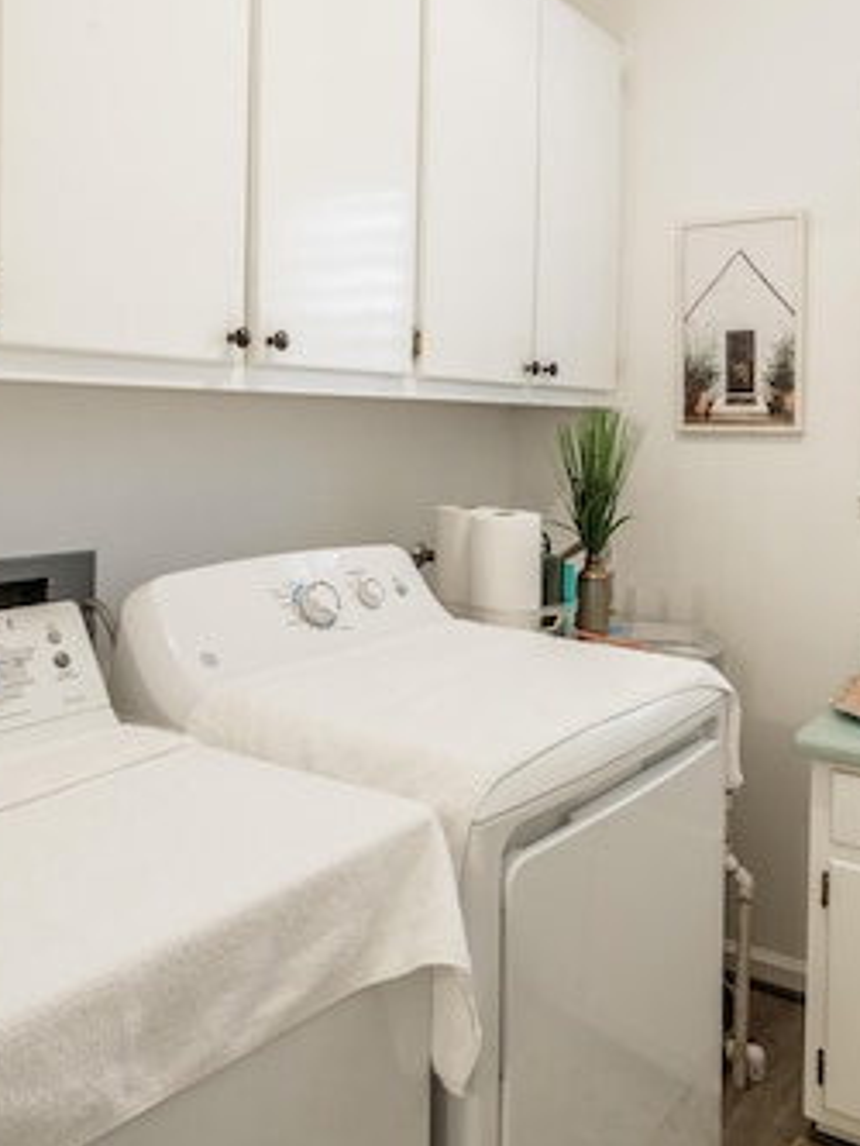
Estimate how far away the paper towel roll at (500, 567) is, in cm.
213.9
